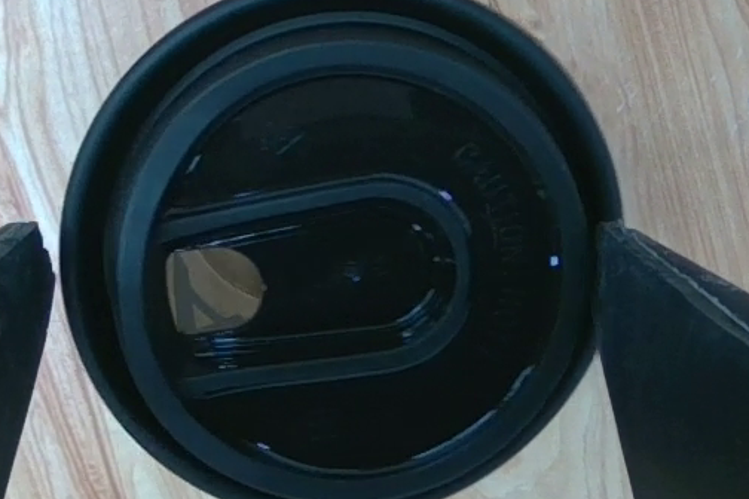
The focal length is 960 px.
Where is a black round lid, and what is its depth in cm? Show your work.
Location: (341, 186)
Endpoints: (68, 193), (589, 294)
Apparent span = sqrt((589 - 68)**2 + (294 - 193)**2) = 531 px
Actual span ~ 8.3 cm
Depth = focal length * actual span / apparent span = 960 * 8.3 / 531 = 15.0 cm
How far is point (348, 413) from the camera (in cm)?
14.8
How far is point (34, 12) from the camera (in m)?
0.24
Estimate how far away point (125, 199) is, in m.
0.14
